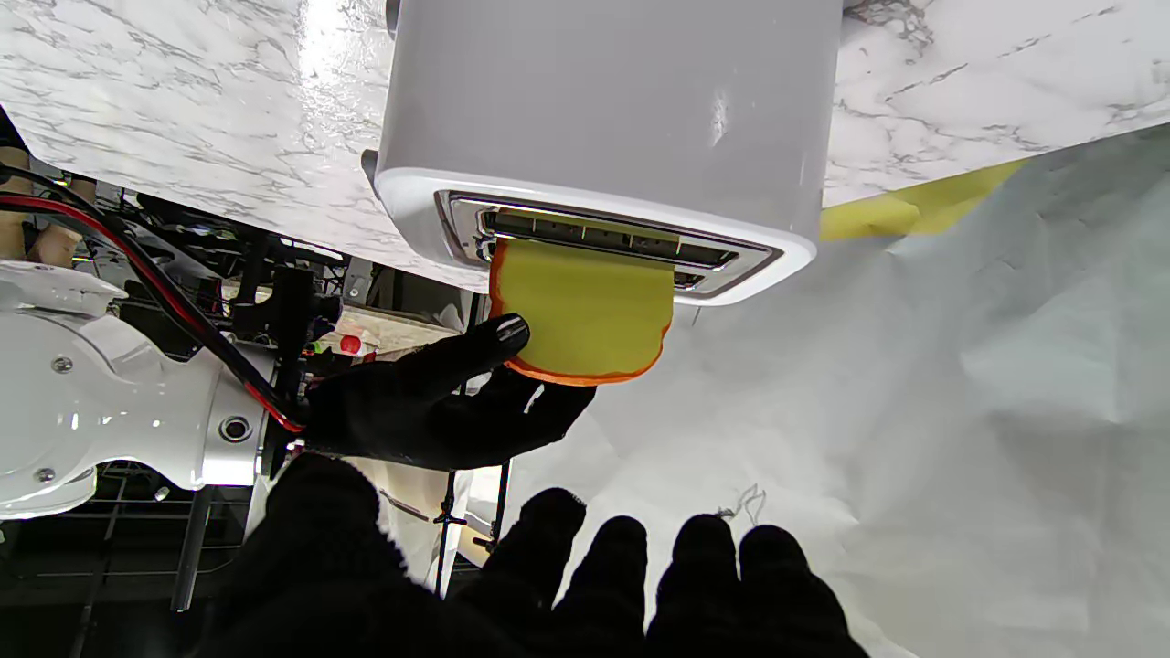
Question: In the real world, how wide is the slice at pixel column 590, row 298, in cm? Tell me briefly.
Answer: The slice at pixel column 590, row 298 is roughly 9.6cm across.

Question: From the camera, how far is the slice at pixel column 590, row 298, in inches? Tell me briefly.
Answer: Looking through the camera, the slice at pixel column 590, row 298 is about 10.7in away.

